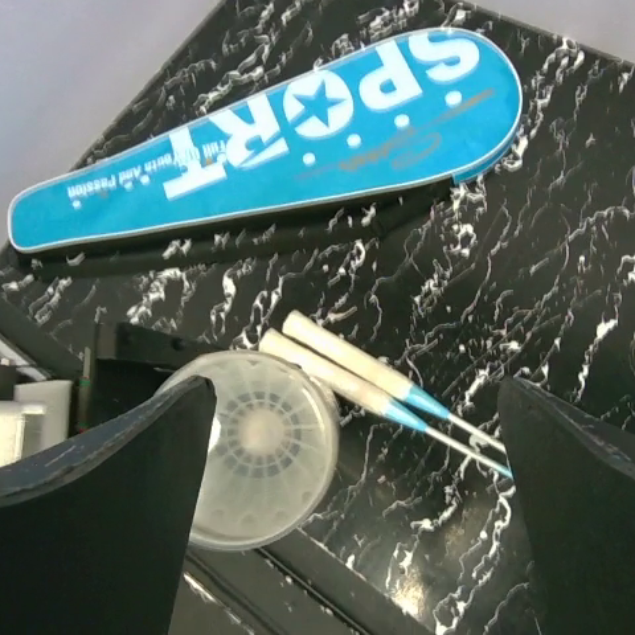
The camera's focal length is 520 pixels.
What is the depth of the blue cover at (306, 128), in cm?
69.5
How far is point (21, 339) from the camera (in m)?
0.66
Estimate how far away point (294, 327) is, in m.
0.58
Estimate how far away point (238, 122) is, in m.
0.70
